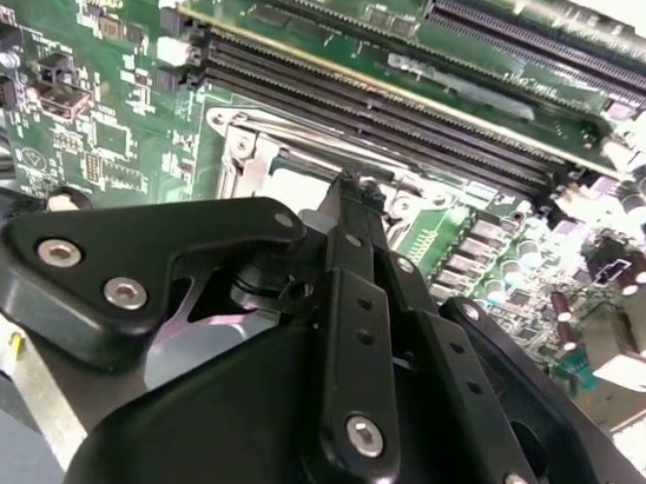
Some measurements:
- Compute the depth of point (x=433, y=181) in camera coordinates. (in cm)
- 18.5 centimetres
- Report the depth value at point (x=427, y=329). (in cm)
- 9.6 centimetres
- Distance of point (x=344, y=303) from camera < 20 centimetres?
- yes
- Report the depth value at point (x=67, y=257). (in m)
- 0.071 metres
